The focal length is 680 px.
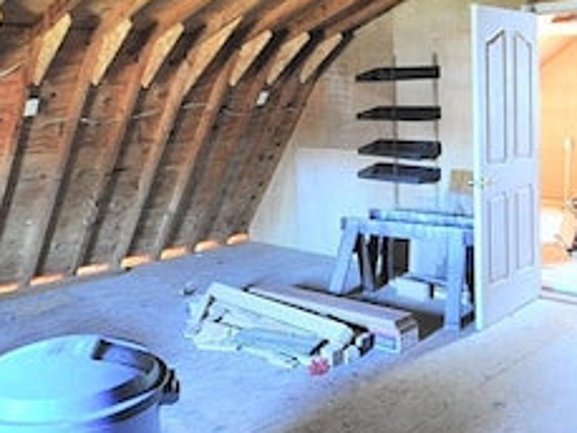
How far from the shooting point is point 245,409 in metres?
3.89

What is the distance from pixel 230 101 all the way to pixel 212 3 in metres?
1.45

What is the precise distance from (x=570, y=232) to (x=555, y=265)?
0.75 m

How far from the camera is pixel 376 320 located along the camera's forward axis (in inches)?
183

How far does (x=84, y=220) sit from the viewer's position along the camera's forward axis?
575cm

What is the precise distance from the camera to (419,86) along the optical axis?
19.2ft

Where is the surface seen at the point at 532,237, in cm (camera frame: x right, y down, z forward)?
(189, 14, 524)

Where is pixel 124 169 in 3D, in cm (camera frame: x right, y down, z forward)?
(-132, -41, 561)

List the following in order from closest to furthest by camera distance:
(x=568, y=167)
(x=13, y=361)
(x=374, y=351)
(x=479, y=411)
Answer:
1. (x=13, y=361)
2. (x=479, y=411)
3. (x=374, y=351)
4. (x=568, y=167)

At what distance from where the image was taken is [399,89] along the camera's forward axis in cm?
597

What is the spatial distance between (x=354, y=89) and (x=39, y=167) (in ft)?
9.31

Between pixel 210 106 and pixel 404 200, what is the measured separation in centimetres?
194

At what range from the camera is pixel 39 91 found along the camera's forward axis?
4.44m

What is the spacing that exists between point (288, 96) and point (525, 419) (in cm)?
368

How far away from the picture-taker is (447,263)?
5105 mm

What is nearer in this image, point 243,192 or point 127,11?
point 127,11

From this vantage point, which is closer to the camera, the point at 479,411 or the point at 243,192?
the point at 479,411

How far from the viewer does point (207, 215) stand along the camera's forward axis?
6.87 metres

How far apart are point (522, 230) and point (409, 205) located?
1226 mm

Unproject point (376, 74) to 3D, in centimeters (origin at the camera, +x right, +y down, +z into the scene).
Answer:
(80, -130, 597)

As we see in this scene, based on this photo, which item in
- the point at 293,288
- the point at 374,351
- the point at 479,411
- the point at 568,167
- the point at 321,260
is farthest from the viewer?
the point at 568,167

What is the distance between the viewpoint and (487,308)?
4.83 metres

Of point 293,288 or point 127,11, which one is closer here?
point 127,11
